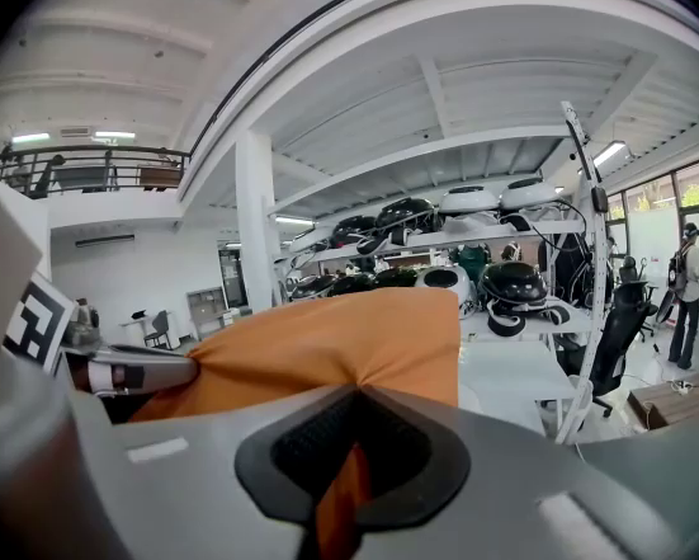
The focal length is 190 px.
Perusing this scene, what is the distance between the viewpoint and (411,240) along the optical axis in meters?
0.840

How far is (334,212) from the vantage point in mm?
1759

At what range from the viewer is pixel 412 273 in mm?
1194

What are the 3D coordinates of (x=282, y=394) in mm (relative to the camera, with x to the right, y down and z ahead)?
(-49, 81, 120)

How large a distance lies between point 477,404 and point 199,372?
2.935 feet

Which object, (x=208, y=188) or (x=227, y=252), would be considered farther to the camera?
(x=227, y=252)

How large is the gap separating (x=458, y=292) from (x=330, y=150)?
2396mm

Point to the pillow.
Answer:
(331, 340)

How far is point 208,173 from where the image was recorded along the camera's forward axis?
1.852 m

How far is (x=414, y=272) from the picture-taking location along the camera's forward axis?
3.972 feet

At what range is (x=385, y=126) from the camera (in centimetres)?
185.3

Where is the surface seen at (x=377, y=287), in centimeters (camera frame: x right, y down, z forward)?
(17.0, 4.6, 115.6)

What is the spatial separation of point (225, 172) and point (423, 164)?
2.325m

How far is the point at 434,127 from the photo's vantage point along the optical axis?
1.836 metres

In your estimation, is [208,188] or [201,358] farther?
[208,188]

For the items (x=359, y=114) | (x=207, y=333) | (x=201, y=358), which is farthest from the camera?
(x=207, y=333)

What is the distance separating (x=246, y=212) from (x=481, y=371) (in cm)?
196.7

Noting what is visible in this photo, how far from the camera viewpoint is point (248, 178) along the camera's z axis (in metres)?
1.350
